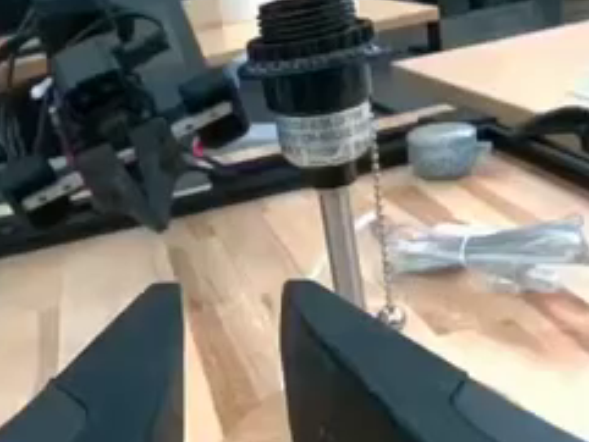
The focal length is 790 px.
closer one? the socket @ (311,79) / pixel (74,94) The socket @ (311,79)
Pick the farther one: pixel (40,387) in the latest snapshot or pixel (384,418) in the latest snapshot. Pixel (40,387) in the latest snapshot
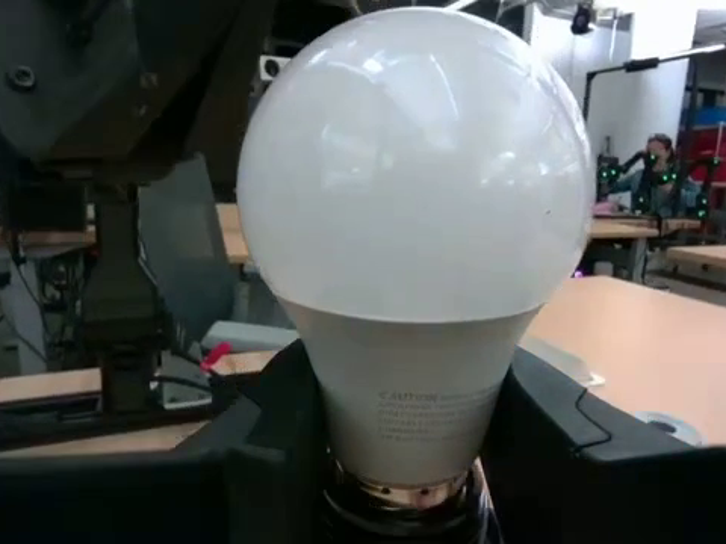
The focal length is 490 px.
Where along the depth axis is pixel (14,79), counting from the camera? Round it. 12 cm
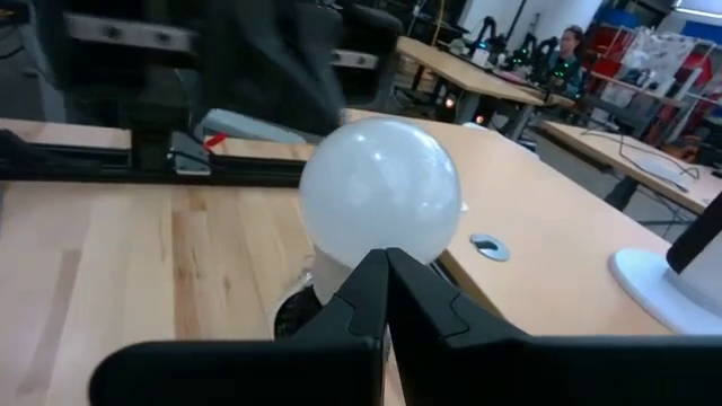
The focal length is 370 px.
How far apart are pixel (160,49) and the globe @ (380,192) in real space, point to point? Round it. 14 cm
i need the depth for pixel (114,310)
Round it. 36 cm
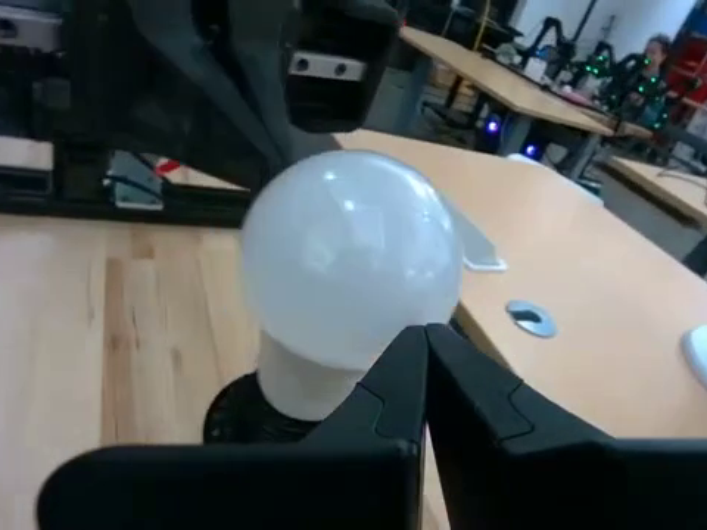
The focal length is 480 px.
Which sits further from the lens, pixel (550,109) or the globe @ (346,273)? Pixel (550,109)
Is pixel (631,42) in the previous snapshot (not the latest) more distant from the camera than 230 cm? Yes
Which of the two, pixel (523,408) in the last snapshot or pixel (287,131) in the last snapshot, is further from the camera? Pixel (287,131) in the last snapshot
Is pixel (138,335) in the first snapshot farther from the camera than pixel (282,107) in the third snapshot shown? No
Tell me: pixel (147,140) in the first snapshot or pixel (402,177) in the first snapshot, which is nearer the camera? Pixel (147,140) in the first snapshot
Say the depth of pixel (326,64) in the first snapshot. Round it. 27 cm
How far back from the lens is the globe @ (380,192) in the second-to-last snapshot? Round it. 12 cm
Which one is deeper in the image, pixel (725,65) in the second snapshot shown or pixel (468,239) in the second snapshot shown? Pixel (725,65) in the second snapshot shown
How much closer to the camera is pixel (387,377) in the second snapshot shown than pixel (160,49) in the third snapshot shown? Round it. 10 cm
